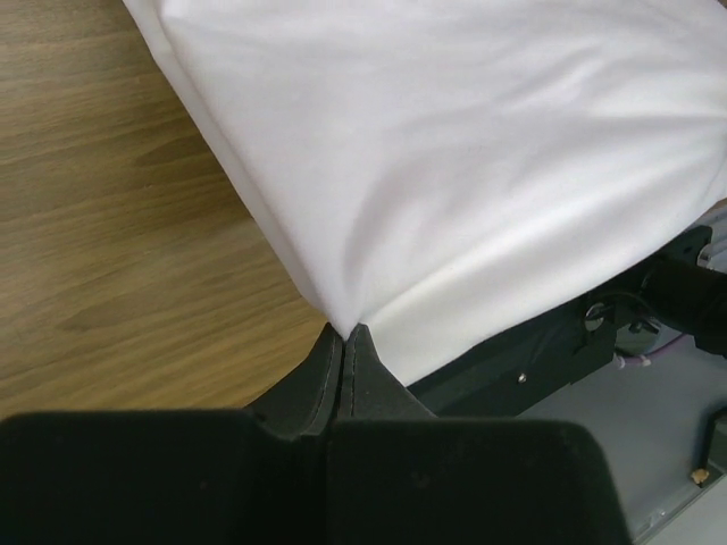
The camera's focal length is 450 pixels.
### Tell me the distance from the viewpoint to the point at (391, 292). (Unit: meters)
~0.149 m.

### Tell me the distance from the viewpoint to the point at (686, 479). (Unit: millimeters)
~734 mm.

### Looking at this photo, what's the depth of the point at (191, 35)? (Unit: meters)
~0.171 m.

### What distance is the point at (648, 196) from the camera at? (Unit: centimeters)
~19.1 cm.

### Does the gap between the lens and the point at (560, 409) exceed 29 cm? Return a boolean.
True

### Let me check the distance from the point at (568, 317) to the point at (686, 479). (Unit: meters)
~0.554 m.

